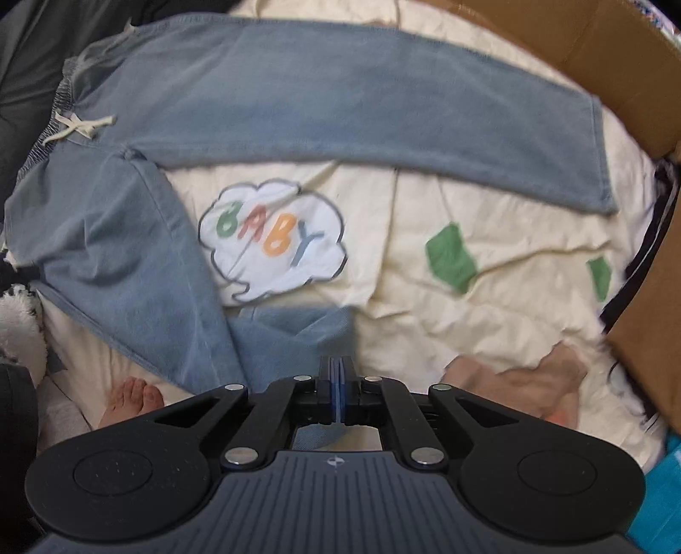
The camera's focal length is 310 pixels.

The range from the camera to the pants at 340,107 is 33.9 centimeters.
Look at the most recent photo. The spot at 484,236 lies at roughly 31.0 centimeters from the camera.
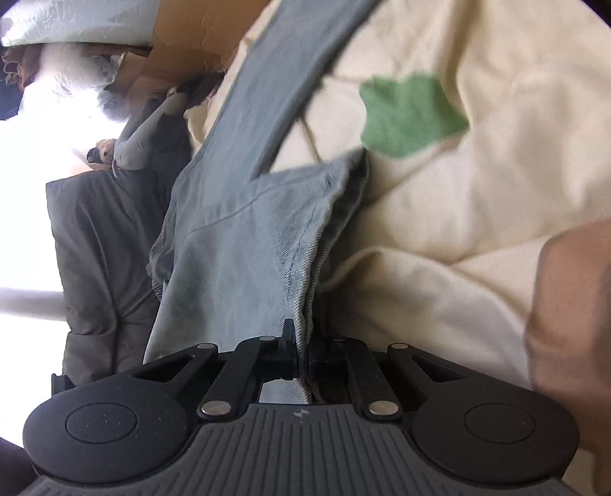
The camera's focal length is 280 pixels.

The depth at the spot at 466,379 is 6.2 centimeters.
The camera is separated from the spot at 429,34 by 10.1 centimeters.
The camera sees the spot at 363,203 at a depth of 14.1 centimeters.
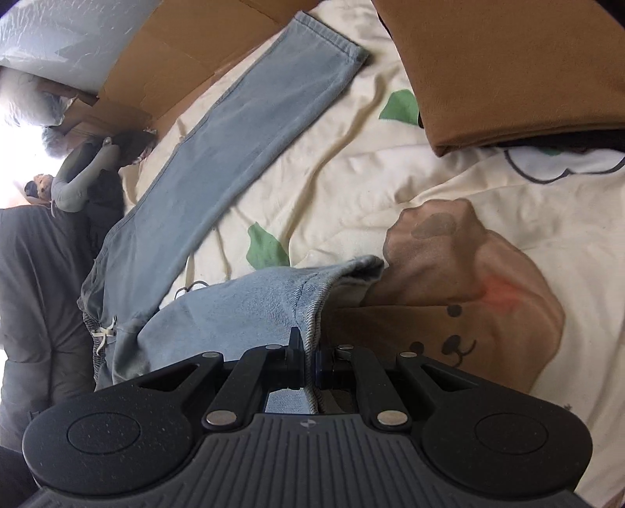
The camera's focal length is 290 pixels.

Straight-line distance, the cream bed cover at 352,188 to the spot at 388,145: 5.3 centimeters.
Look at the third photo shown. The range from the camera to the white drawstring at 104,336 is 67.2 centimeters.
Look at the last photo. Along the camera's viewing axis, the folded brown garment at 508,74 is 12.4 centimeters out.
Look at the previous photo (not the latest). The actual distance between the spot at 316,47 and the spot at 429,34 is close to 12.5 centimeters.
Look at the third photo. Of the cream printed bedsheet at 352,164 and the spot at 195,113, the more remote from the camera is the spot at 195,113.
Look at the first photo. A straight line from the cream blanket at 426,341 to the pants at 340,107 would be 28.4 centimeters long.
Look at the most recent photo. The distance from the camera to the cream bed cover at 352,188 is 26.3 centimeters.
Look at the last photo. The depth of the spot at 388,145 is 24.4 centimeters.
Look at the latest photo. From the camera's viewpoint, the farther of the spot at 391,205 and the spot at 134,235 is the spot at 134,235.
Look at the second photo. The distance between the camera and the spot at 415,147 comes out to 11.6 centimeters.
